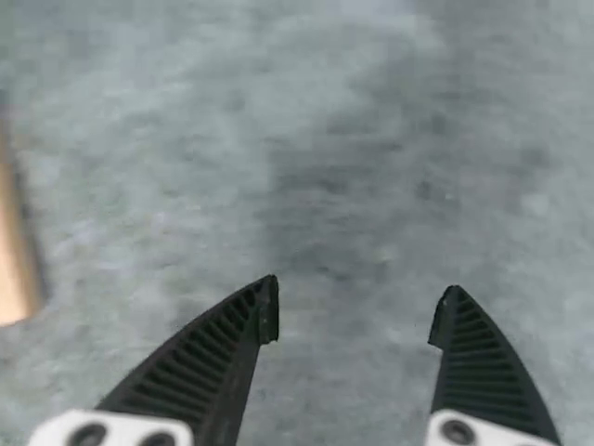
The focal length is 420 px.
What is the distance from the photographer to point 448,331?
0.105m

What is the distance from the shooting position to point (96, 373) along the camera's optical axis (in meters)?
0.141

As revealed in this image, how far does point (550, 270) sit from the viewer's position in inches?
5.49

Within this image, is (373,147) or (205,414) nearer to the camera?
(205,414)

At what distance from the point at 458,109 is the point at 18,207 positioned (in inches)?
5.49

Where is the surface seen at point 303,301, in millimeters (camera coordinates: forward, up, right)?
(139, -26, -1)

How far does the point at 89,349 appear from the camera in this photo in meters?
0.140

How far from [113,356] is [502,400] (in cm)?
11.9

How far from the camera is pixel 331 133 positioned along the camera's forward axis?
13.2cm

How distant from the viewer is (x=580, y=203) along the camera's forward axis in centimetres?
13.6

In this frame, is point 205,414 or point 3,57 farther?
point 3,57

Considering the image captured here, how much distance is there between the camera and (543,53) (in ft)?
0.425

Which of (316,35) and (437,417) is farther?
(316,35)

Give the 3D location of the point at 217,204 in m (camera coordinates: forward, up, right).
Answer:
(0.134, 0.006, -0.028)

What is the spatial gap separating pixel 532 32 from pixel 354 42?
0.180 feet

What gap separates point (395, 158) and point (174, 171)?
70 millimetres

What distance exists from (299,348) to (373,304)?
29 millimetres

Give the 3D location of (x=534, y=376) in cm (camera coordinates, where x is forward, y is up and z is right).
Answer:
(14.5, -5.3, 7.9)

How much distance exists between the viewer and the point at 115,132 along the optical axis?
131mm

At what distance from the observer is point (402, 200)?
0.443ft

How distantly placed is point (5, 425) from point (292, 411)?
3.94 inches
